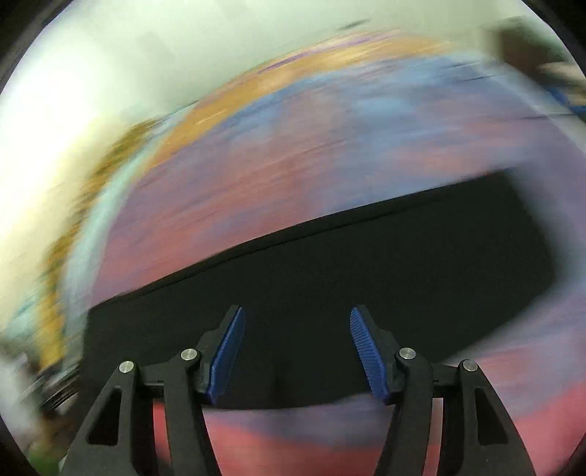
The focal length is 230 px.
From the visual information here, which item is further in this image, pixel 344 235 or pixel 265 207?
pixel 265 207

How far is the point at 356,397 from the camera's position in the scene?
0.468ft

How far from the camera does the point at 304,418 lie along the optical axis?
0.149m

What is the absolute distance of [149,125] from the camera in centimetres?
113.3

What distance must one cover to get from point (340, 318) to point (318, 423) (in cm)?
9.3

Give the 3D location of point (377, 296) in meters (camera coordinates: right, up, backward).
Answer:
(0.066, -0.037, -0.173)

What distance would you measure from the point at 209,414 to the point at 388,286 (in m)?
0.224

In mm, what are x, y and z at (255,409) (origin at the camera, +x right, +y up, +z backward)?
(-37, -146, -167)

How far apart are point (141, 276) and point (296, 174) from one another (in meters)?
0.353

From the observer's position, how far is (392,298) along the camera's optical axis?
167mm

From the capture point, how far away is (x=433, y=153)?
21.0 cm

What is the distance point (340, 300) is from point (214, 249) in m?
0.192

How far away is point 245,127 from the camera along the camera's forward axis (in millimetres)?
469

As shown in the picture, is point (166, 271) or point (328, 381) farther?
point (166, 271)

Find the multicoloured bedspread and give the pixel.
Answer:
(293,153)

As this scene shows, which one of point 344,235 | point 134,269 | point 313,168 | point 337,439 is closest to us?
point 337,439

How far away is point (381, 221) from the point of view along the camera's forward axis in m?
0.203

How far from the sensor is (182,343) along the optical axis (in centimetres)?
21.6
